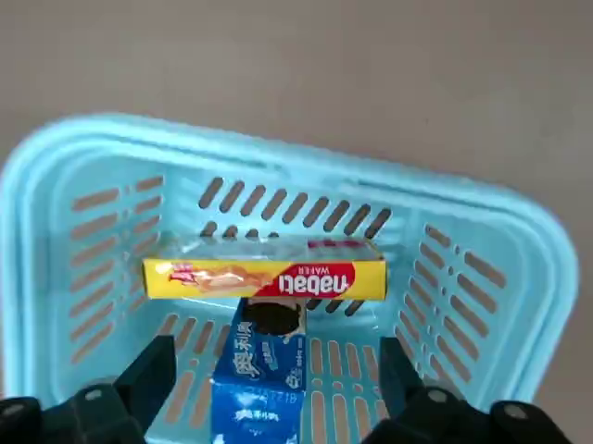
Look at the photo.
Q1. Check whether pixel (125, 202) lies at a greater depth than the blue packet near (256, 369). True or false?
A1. True.

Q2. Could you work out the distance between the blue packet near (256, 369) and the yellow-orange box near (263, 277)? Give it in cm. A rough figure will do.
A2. 7 centimetres.

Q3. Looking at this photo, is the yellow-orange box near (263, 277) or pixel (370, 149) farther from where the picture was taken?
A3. Pixel (370, 149).

